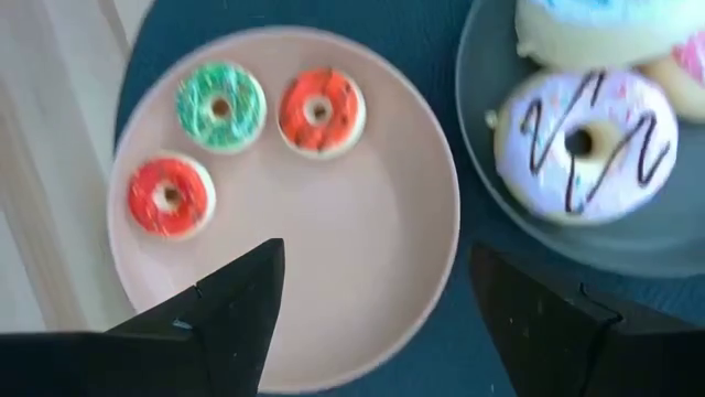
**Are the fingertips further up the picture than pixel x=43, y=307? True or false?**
true

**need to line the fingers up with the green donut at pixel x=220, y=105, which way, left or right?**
left

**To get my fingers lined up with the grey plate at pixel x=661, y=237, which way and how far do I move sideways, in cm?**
15.8 cm to the right

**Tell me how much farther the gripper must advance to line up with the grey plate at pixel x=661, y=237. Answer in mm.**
77 mm

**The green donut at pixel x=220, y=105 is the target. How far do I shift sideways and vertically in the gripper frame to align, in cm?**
8.4 cm to the left, then 3.4 cm up

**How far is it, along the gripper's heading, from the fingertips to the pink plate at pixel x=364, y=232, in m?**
0.094 m

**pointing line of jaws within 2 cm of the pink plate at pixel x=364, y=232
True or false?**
false

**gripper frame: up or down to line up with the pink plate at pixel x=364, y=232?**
down

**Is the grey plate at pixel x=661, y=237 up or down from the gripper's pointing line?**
down

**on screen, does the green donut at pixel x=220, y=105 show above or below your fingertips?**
above

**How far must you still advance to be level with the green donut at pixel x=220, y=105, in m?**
0.110 m

